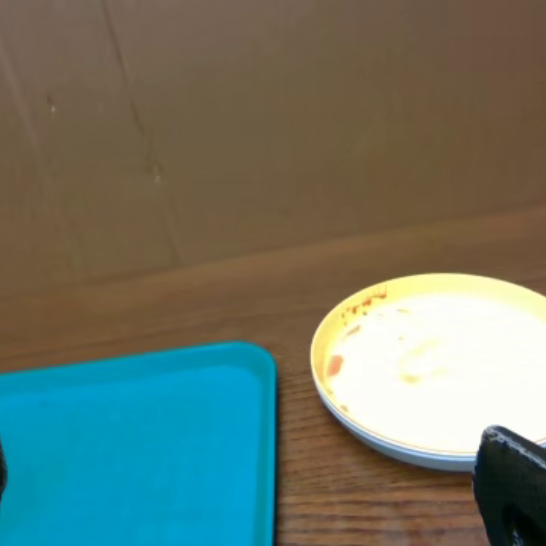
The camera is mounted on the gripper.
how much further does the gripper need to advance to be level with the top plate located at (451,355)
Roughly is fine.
23 centimeters
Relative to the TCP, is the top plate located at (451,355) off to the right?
yes
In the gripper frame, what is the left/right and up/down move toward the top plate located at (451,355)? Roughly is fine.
right 15 centimeters, down 13 centimeters
